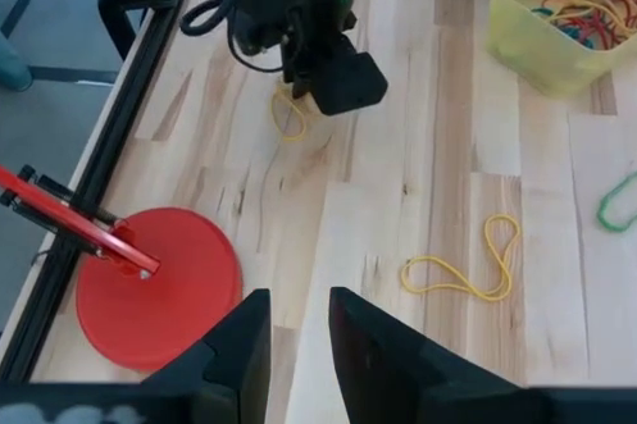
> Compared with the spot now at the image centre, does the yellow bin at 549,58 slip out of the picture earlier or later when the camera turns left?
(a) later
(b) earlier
b
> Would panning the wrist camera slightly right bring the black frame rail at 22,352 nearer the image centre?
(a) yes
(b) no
b
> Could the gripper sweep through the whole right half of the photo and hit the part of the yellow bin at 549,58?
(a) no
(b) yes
b
